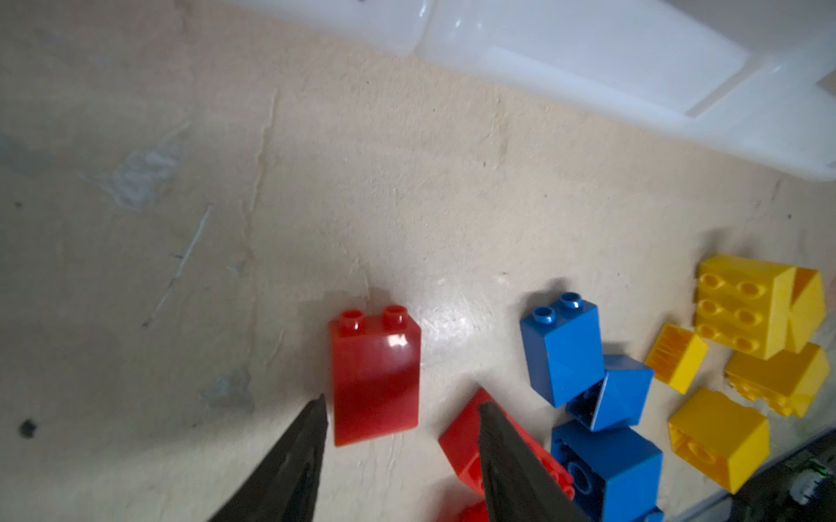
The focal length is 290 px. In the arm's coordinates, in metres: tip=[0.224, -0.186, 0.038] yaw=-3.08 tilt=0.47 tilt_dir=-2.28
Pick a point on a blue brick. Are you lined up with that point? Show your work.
Blue brick: pixel (561, 330)
Where the gripper would land: (387, 394)
Offset right in the image ≈ 0.081 m
Offset up in the image ≈ 0.013 m
Image right, in the arm's axes = (cos(yaw), sin(yaw)) = (cos(-3.08), sin(-3.08)) = (-0.998, -0.062)
Image up, in the arm's axes = (-sin(yaw), cos(yaw)) = (0.062, -0.998)
Move = offset right · image right + offset up · image up = 0.081 · (-0.998, -0.062) + 0.013 · (0.062, -0.998) = (-0.080, -0.018) m
Target = tip + move = (0.224, -0.186) + (-0.080, -0.018) = (0.144, -0.204) m
Distance to move = √((-0.080)² + (-0.018)²) = 0.082 m
Lined up (within 0.02 m)? 0.082 ≥ 0.02, so no
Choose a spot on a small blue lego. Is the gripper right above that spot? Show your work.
Small blue lego: pixel (608, 406)
Where the gripper would land: (387, 394)
Offset right in the image ≈ 0.121 m
Offset up in the image ≈ -0.033 m
Image right, in the arm's axes = (cos(yaw), sin(yaw)) = (cos(-3.08), sin(-3.08)) = (-0.998, -0.062)
Image up, in the arm's axes = (-sin(yaw), cos(yaw)) = (0.062, -0.998)
Move = offset right · image right + offset up · image up = 0.121 · (-0.998, -0.062) + (-0.033) · (0.062, -0.998) = (-0.123, 0.025) m
Target = tip + move = (0.224, -0.186) + (-0.123, 0.025) = (0.101, -0.161) m
Distance to move = √((-0.123)² + 0.025²) = 0.126 m
Lined up (within 0.02 m)? 0.126 ≥ 0.02, so no
